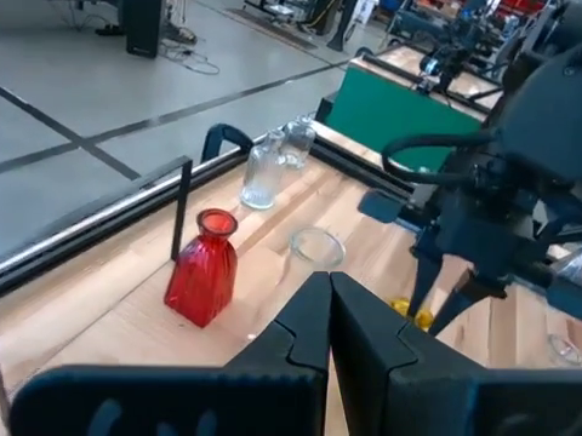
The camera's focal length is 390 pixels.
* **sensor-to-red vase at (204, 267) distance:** 36.5 cm
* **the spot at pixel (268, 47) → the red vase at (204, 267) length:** 484.9 cm
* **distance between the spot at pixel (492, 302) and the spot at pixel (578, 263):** 17.4 cm
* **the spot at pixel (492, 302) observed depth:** 63.6 cm
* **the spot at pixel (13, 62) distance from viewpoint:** 264.7 cm
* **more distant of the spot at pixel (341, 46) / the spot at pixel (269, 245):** the spot at pixel (341, 46)
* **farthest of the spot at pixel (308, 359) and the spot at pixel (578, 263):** the spot at pixel (578, 263)
